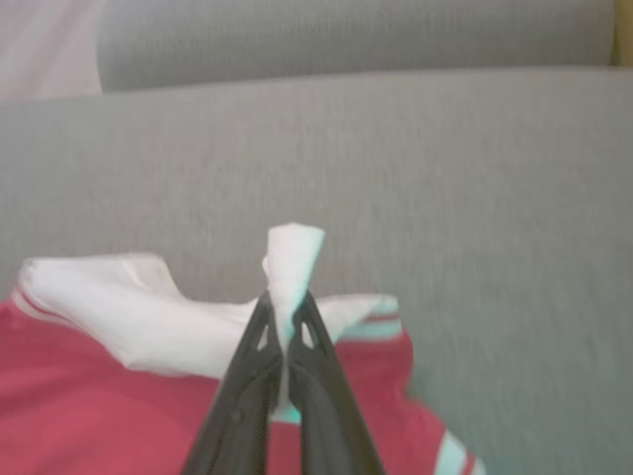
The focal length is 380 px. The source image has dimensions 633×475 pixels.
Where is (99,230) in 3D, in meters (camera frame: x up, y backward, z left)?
(0.005, -0.211, 0.126)

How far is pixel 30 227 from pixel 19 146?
0.094 metres

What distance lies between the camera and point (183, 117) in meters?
0.268

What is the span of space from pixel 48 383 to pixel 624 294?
0.255 m

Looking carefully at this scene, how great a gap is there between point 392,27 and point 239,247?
28.7 cm

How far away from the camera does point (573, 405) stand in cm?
15.2

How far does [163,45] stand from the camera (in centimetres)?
40.2

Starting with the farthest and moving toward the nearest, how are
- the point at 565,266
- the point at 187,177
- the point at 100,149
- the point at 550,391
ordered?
1. the point at 100,149
2. the point at 187,177
3. the point at 565,266
4. the point at 550,391

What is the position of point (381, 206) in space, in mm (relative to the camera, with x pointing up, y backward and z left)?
(16, -208, -34)

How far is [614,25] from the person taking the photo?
1.282ft

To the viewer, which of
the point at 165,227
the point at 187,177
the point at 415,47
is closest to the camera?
the point at 165,227

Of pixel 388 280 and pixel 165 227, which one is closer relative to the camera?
pixel 388 280

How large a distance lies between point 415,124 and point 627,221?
120mm

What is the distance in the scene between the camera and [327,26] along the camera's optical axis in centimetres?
37.9

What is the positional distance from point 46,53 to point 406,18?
3.885 ft

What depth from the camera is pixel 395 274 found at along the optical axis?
0.607 ft

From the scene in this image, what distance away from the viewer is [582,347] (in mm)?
164

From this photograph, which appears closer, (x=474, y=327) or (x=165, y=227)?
(x=474, y=327)

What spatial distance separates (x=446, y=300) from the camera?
0.176m

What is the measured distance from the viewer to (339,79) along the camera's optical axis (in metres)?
0.276

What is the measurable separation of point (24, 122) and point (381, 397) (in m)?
0.334

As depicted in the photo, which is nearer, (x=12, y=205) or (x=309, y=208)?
(x=309, y=208)

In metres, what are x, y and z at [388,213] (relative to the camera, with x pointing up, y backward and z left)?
(0.012, -0.205, -0.037)
